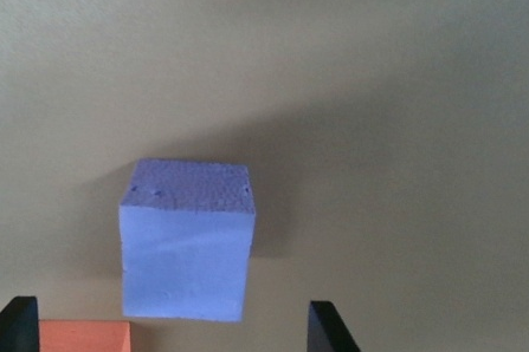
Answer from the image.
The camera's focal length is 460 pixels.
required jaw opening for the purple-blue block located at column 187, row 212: 6 cm
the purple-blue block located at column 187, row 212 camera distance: 21 cm
